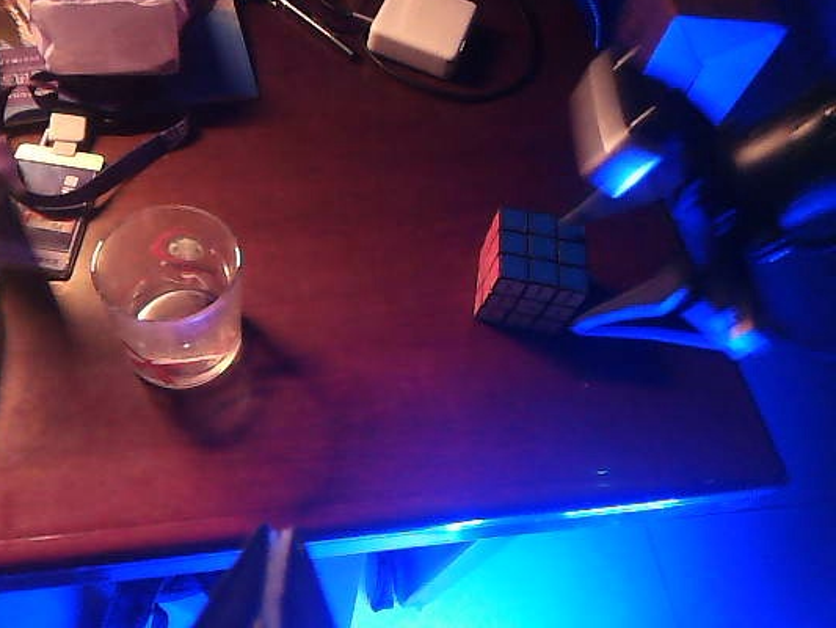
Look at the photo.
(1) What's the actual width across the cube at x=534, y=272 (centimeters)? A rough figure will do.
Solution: Around 7 centimeters across.
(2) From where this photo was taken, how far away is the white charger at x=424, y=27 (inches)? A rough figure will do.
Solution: It's about 24 inches away.
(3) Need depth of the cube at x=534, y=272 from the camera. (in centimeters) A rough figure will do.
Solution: That's 45 centimeters.
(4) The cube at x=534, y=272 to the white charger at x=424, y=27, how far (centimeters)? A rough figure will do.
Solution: About 27 centimeters apart.
